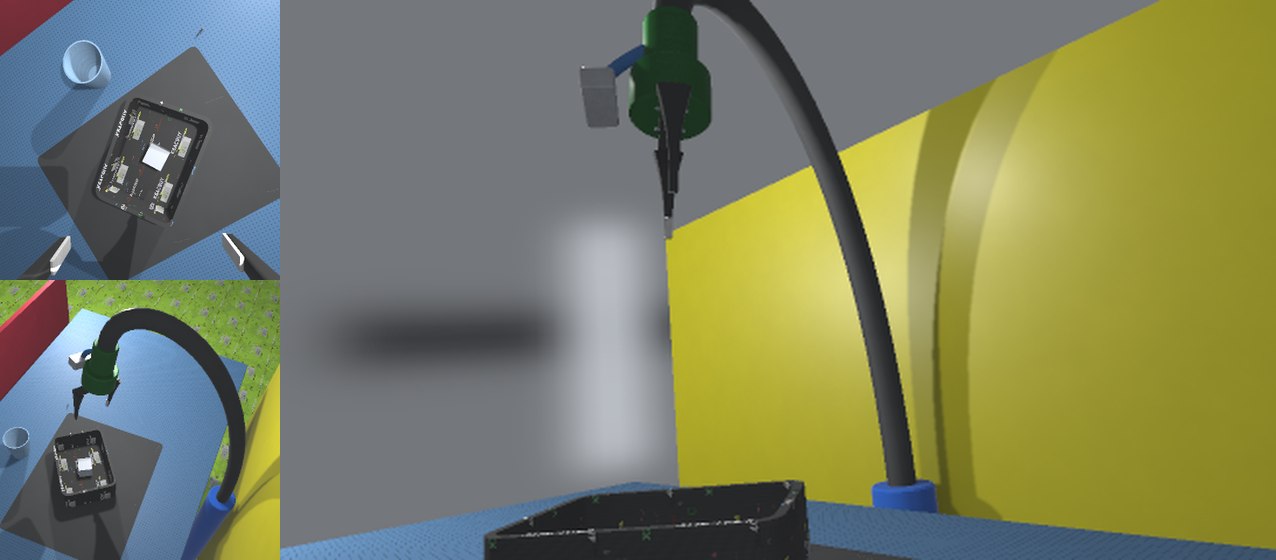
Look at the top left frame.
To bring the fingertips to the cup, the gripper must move thirteen centimetres left, twenty-one centimetres up and thirty-five centimetres forward.
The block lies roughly twenty-nine centimetres from the fingertips.
